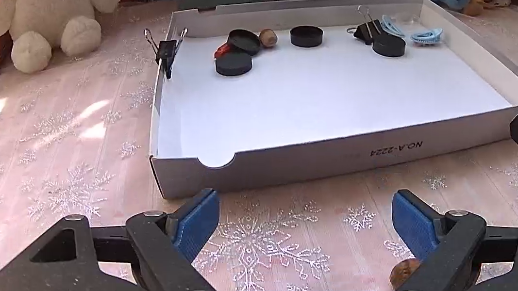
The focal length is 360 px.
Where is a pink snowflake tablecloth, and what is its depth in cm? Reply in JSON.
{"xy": [43, 141], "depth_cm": 23.5}
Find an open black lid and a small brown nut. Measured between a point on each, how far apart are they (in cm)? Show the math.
Open black lid: at (244, 41), depth ≈ 34.6 cm
Small brown nut: at (268, 38), depth ≈ 35.4 cm
Difference in the image plane ≈ 2.3 cm
Depth difference = 35.4 - 34.6 = 0.8 cm
Distance = √(difference in the image plane² + depth difference²) = √(2.3² + 0.8²) = 2.4 cm
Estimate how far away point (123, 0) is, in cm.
45.9
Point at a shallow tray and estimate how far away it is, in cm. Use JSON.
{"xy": [335, 153], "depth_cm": 21.4}
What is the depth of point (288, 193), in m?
0.217
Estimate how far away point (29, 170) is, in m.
0.210
